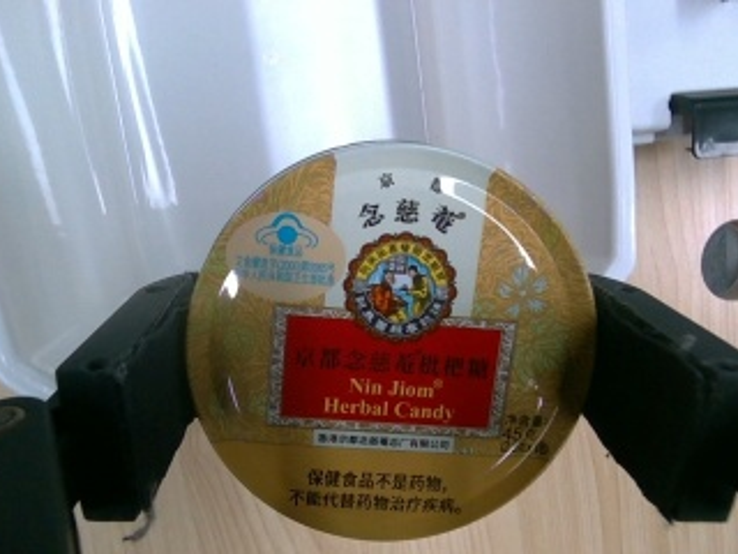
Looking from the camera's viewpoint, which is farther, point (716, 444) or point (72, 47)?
point (72, 47)

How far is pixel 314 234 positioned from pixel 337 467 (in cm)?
3.5

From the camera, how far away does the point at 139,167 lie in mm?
232

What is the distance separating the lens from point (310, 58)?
0.244 meters

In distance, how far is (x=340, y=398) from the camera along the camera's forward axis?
73 millimetres

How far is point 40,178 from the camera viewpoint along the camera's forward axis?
22.3cm

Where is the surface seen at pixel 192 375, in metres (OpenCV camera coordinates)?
(-0.026, 0.015, 0.073)

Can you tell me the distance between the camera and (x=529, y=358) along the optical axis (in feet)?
0.246

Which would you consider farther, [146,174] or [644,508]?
[644,508]

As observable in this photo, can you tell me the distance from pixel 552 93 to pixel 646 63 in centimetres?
4.7

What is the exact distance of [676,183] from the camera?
0.300 m

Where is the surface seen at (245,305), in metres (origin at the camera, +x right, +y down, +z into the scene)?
(-0.018, 0.004, 0.070)

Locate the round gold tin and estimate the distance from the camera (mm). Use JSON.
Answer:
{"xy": [390, 340], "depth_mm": 72}

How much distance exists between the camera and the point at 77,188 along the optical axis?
0.745ft

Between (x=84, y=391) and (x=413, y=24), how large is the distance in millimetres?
247

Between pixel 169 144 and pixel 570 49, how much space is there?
0.214m

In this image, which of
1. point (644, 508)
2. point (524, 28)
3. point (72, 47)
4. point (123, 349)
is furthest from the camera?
point (644, 508)

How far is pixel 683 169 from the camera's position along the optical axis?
0.300m
